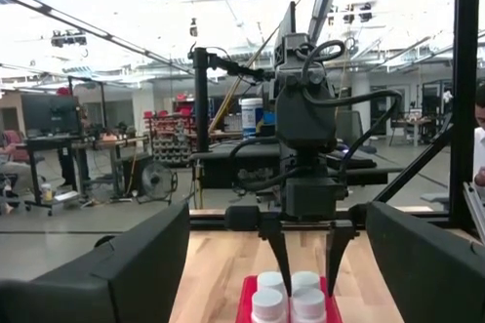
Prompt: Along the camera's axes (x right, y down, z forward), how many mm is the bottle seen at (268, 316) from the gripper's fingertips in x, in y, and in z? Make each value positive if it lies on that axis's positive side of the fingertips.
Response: (10, 156, 243)

